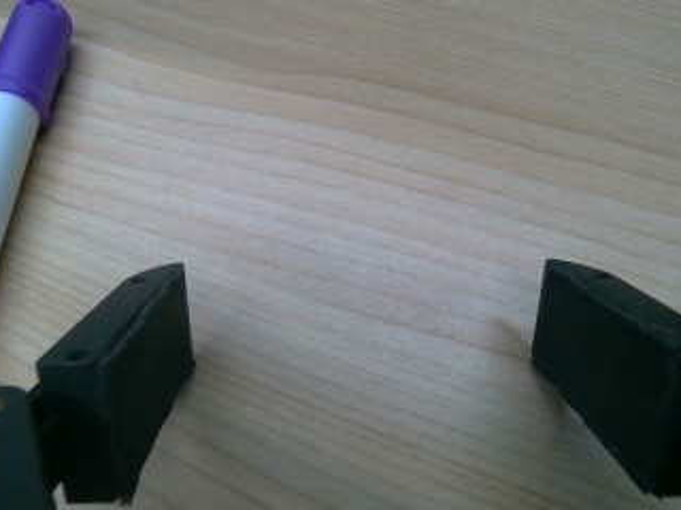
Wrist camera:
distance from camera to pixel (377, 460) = 94 mm
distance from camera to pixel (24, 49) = 131 mm
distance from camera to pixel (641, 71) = 154 mm
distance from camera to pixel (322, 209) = 124 mm
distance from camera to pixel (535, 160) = 134 mm
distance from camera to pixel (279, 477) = 92 mm
